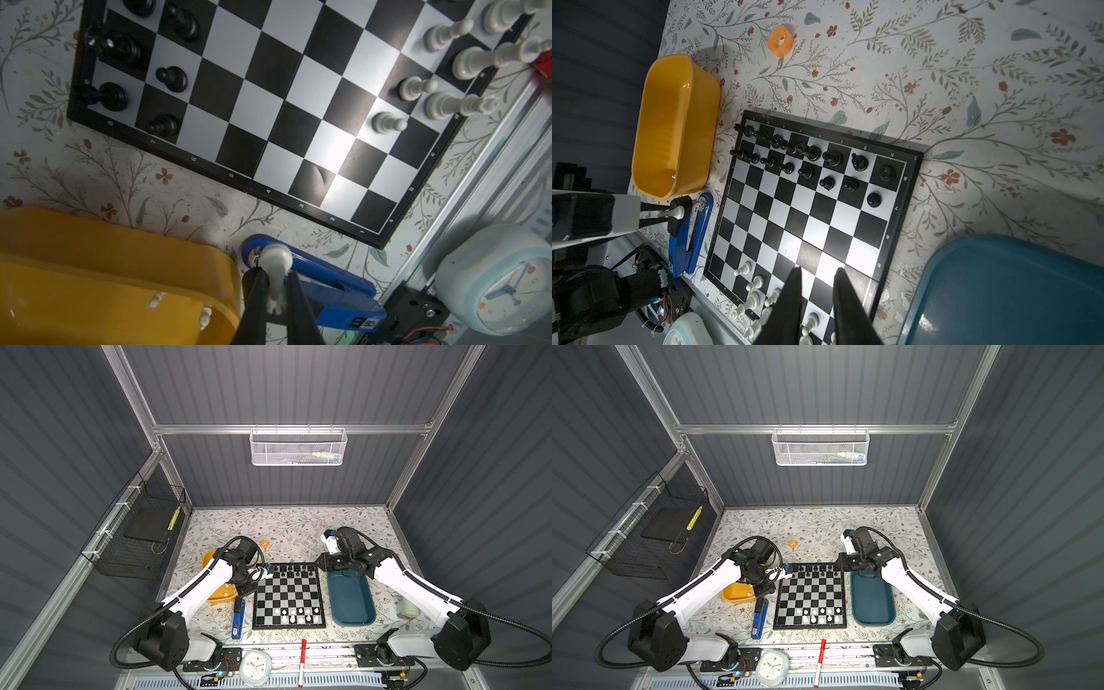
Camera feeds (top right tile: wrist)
Am I, at my fingertips, closer than 20 cm to the board at pixel (x=805, y=214)?
=> yep
